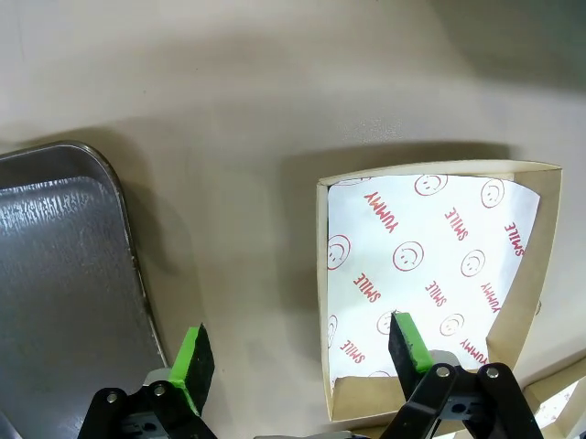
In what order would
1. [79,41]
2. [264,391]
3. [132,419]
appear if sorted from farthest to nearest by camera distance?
1. [264,391]
2. [79,41]
3. [132,419]

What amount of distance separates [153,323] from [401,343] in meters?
0.130

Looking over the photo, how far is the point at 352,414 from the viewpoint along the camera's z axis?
0.172 meters

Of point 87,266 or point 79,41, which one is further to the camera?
point 87,266

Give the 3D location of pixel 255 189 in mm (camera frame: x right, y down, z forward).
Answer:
(-17, -16, 155)

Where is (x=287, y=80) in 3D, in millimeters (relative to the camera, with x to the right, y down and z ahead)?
(-2, -65, 140)

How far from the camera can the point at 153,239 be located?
160mm

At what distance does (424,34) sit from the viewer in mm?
134

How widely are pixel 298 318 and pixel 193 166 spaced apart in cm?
9.9

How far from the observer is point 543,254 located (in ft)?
0.499

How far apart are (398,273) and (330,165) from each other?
0.070m

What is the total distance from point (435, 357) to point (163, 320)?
145mm

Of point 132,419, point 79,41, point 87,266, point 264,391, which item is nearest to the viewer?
point 132,419

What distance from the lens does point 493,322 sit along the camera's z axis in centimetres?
19.2

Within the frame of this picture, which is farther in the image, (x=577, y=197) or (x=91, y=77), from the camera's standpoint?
(x=577, y=197)

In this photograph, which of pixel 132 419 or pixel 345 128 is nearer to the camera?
pixel 132 419

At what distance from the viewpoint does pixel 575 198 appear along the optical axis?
0.167m

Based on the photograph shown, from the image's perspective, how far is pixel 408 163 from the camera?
6.08 inches

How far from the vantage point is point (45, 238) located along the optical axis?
15.3 cm

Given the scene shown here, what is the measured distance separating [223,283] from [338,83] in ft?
0.376

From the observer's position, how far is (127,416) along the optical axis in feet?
0.269

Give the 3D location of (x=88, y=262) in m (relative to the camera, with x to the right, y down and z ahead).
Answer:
(-0.112, 0.021, 0.158)

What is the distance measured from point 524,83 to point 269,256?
0.568ft
